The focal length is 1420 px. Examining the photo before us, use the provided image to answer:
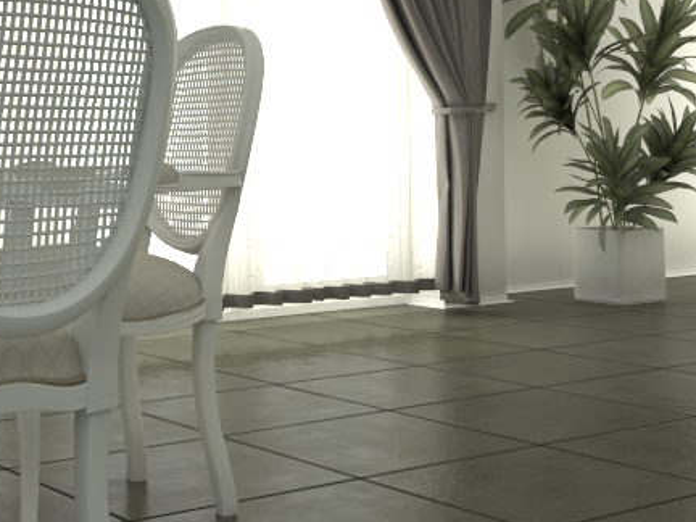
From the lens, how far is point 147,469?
350cm

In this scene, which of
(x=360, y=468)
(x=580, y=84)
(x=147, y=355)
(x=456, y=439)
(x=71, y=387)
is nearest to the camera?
(x=71, y=387)

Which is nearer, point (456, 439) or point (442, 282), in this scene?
point (456, 439)

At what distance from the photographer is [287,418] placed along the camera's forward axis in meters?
4.14

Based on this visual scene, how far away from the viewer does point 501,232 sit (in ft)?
23.0

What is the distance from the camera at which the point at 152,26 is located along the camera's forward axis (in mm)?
1924

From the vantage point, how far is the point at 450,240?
647cm

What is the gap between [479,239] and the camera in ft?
22.7

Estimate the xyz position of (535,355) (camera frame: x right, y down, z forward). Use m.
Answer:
(0.69, 0.34, 5.30)

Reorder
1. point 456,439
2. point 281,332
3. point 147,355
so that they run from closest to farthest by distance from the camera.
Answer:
point 456,439, point 147,355, point 281,332

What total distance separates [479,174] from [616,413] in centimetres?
285

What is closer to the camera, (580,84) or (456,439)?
(456,439)

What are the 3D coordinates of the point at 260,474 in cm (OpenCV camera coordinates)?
(-21, 50, 345)

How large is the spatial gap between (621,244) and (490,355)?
1769 millimetres

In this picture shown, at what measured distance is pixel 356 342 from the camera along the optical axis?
18.6ft

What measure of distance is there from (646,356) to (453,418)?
1366 millimetres

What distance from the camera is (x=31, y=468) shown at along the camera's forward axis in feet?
8.95

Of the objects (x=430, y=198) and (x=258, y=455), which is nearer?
(x=258, y=455)

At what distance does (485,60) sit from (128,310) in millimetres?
4076

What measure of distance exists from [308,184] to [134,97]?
165 inches

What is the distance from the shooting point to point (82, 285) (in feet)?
6.33

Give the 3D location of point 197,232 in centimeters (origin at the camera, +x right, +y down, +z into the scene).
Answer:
(-34, -6, 317)

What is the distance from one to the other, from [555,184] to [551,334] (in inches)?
75.9
